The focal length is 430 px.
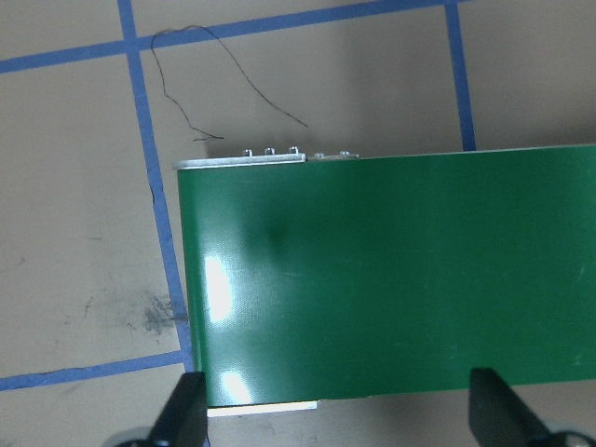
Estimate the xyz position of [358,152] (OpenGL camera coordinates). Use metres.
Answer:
(0.044, 0.054, -0.331)

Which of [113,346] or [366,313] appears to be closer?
[366,313]

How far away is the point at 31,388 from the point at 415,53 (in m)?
0.399

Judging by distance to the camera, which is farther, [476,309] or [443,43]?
[443,43]

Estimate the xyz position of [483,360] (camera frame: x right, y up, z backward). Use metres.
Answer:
(0.114, -0.087, -0.270)

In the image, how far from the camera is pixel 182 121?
0.327 metres

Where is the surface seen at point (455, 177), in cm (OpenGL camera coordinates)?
(9.5, 2.8, -26.6)

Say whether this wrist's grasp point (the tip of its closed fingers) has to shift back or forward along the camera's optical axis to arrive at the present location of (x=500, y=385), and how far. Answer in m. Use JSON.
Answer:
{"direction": "back", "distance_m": 0.030}

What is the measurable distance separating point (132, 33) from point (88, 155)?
97mm

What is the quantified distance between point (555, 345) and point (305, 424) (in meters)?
0.195

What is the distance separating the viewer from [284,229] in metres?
0.266

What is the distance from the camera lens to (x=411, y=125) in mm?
330

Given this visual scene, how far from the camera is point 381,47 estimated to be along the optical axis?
0.326 metres

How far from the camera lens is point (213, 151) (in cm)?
32.9

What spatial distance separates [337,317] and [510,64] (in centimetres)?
23.4

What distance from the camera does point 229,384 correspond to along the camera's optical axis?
0.269m

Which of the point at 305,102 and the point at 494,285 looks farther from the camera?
the point at 305,102

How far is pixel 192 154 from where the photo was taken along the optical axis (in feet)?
1.081

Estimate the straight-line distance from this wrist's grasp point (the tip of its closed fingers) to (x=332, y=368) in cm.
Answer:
11.4

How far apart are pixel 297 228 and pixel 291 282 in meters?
0.034

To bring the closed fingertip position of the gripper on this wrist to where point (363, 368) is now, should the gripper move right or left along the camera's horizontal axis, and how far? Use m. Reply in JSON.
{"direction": "right", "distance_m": 0.027}

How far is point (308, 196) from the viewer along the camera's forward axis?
0.867 feet

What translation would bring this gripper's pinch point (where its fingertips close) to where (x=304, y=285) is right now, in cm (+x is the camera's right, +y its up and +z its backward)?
(-1.1, 1.9, -10.7)

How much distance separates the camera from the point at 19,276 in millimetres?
334

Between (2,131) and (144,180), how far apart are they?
113 millimetres
